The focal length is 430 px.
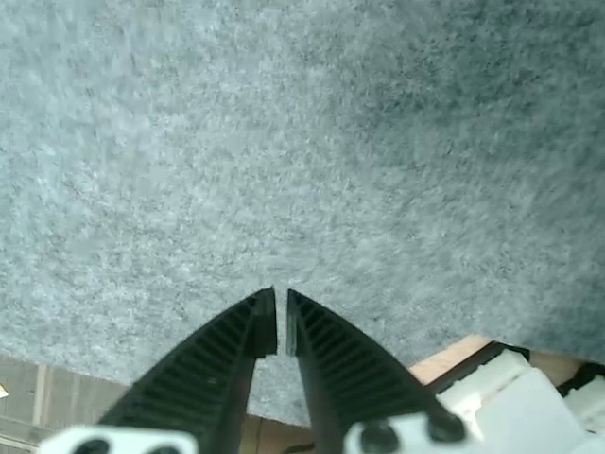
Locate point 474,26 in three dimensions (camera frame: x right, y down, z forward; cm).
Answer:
(7.1, -8.3, 17.6)

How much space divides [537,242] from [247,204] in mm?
141

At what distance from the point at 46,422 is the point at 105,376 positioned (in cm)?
103.6

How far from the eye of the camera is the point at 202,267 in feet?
0.718

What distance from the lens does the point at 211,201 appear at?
8.13 inches

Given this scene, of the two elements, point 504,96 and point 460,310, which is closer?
point 504,96

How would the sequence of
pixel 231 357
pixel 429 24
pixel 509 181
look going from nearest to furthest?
pixel 231 357 → pixel 429 24 → pixel 509 181

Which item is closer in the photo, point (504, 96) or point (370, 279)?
point (504, 96)

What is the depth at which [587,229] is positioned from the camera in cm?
20.3

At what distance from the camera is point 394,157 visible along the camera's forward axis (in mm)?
195

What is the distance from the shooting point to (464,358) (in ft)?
0.749

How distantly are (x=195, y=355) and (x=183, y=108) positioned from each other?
12.7cm

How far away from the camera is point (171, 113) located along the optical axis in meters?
0.193

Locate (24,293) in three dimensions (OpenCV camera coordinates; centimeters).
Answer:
(-14.7, 3.5, 22.7)

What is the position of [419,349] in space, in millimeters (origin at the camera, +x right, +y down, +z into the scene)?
(63, 65, 227)

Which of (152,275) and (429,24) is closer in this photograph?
(429,24)

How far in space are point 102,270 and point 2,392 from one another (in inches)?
41.17

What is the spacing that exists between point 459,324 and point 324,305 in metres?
0.070

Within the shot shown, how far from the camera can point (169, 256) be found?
0.714 feet

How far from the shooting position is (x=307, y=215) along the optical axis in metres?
0.207

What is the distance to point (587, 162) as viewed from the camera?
0.632ft

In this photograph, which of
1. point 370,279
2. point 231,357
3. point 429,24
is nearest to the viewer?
point 231,357

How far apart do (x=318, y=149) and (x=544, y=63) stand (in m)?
0.101
